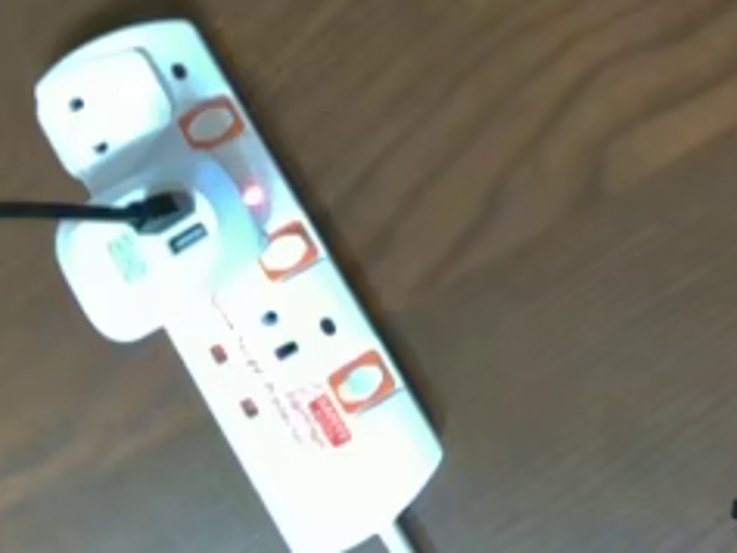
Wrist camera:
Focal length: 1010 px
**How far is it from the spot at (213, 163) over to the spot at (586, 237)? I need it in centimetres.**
14.7 cm

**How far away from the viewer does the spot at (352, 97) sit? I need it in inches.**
15.7 in

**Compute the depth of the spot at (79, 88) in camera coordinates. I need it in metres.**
0.365 m

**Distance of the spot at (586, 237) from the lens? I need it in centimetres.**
39.8 cm

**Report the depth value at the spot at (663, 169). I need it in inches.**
15.6 in

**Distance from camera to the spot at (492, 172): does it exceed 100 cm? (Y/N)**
N

